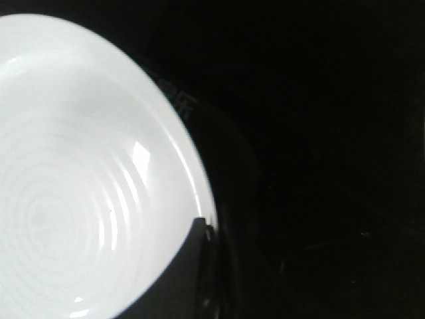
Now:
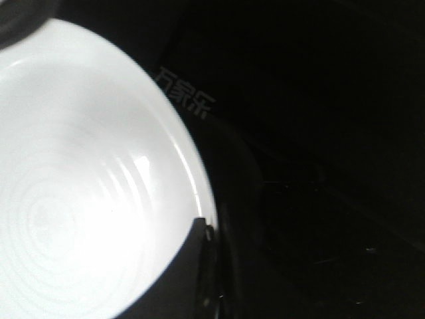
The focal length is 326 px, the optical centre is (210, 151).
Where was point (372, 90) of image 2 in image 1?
[358, 92]
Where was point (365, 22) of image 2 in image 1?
[352, 20]
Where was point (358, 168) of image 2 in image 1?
[341, 171]
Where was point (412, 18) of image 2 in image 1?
[401, 16]
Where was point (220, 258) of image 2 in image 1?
on the gripper
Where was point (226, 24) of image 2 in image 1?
[208, 20]
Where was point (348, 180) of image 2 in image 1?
[332, 183]
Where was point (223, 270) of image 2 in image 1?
on the gripper
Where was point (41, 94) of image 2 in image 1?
[11, 102]
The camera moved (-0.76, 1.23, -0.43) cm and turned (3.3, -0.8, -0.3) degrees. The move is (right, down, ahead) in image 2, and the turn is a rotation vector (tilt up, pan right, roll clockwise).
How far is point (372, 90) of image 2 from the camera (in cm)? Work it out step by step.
In image 1: (358, 92)
Lens distortion: small
Corrected for the turn = (358, 92) rotated by (-3.3, 0.8, 0.3) degrees = (362, 112)
Parallax in y = 112 - 90 = 22 px
Pixels from centre = 112 - 151 = -39 px
Depth = (focal length * move down - pixels from centre * move ahead) / parallax = (326 * 1.23 - (-39) * (-0.43)) / 22 = (400.98 - 16.77) / 22 = 384.21 / 22 = 17.5 cm
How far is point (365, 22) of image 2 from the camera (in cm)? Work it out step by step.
In image 1: (352, 20)
Lens distortion: small
Corrected for the turn = (352, 20) rotated by (-3.3, 0.8, 0.3) degrees = (355, 41)
Parallax in y = 41 - 22 = 19 px
Pixels from centre = 41 - 151 = -110 px
Depth = (focal length * move down - pixels from centre * move ahead) / parallax = (326 * 1.23 - (-110) * (-0.43)) / 19 = (400.98 - 47.3) / 19 = 353.68 / 19 = 18.6 cm
